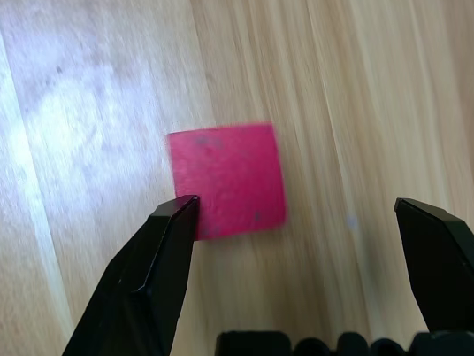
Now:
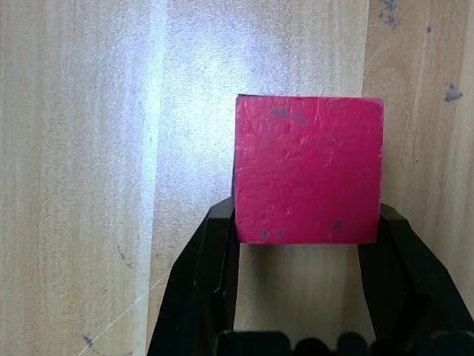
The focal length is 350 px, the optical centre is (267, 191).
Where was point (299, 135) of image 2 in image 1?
moved
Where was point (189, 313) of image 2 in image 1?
on the gripper
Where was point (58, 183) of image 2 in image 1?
out of view
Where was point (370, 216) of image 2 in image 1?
moved
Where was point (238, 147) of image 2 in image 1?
moved
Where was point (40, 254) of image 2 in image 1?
out of view
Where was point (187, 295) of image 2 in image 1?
on the gripper
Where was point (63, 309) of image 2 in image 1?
out of view
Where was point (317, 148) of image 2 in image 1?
moved
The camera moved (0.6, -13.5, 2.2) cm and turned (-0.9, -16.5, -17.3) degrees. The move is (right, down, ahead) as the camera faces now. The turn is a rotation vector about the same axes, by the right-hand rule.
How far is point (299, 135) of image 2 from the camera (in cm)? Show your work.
Same point in image 1: it moved, so can't triangulate
Depth ≈ 9.7 cm
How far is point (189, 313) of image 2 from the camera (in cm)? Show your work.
Same point in image 1: it moves with the camera, so can't triangulate
Depth ≈ 7.3 cm
